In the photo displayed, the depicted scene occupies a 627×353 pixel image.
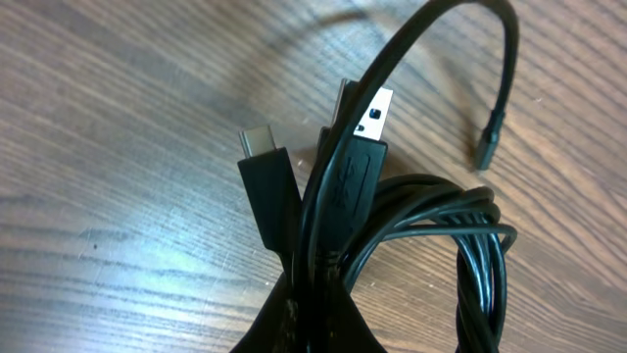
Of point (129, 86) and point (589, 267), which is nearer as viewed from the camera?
point (129, 86)

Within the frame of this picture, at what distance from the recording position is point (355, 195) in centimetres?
10.3

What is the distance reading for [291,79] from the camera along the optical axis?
0.155 meters

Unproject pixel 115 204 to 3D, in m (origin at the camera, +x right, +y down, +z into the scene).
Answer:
(-0.103, 0.014, 0.164)

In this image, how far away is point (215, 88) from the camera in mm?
151

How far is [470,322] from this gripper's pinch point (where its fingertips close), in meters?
0.083

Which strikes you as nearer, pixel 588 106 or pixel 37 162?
pixel 37 162

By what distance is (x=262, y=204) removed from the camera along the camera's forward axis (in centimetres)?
10.1

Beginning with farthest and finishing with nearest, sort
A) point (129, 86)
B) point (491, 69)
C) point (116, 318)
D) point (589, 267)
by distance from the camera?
1. point (589, 267)
2. point (116, 318)
3. point (491, 69)
4. point (129, 86)

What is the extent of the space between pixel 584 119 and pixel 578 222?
0.075 m

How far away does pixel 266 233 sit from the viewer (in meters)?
0.103

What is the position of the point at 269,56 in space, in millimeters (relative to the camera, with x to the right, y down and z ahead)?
(-21, -57, 149)

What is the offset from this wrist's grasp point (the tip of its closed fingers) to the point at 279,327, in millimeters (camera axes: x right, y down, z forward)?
(-6, -4, -32)

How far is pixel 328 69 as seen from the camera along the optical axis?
6.13 inches

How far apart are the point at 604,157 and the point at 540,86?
0.074 metres

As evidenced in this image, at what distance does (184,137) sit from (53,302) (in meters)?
0.125

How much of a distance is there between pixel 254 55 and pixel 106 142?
0.271ft

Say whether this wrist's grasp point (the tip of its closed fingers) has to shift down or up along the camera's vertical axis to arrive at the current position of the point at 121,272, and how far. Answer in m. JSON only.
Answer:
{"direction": "down", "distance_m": 0.020}

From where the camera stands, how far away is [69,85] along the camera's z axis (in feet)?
0.463

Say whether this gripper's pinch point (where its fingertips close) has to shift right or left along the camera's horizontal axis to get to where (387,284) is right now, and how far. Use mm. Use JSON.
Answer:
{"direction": "right", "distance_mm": 49}

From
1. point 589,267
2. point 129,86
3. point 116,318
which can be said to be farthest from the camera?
point 589,267

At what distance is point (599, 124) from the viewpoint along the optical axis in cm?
19.1

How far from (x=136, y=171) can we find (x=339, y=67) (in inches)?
4.47

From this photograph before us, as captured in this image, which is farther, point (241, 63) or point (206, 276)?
point (206, 276)

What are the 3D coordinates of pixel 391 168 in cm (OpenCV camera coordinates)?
(4.3, -0.5, 18.0)

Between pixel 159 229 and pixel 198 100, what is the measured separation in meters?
0.074

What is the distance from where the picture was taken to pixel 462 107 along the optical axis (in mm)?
173
